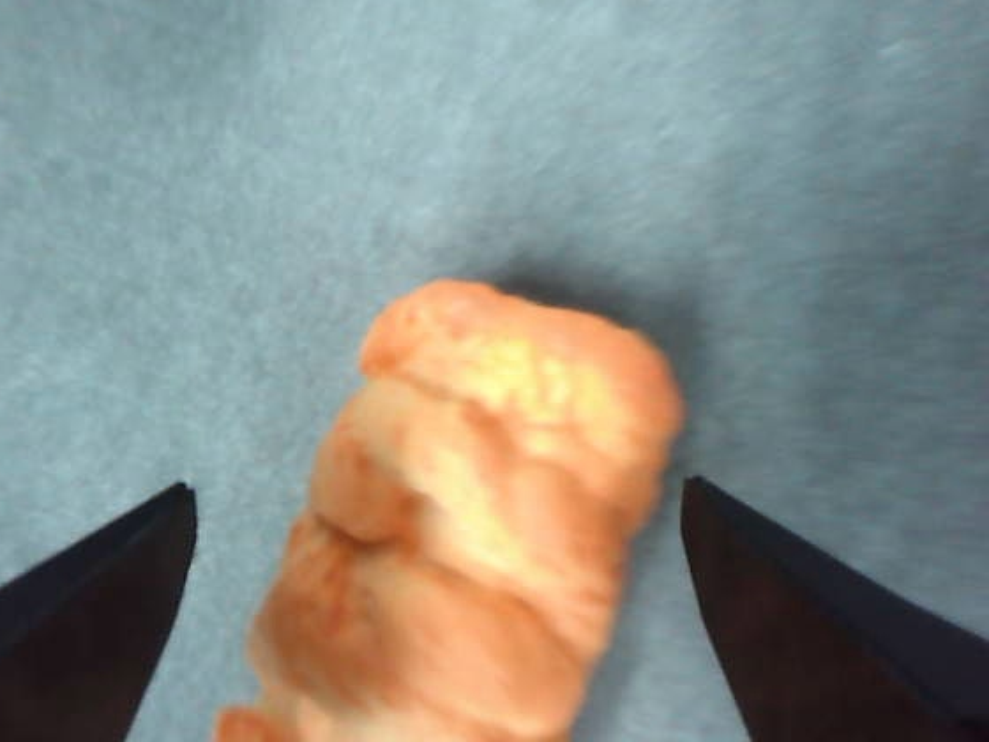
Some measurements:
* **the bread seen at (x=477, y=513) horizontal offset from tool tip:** 5 mm to the right
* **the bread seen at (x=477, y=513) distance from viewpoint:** 119 mm
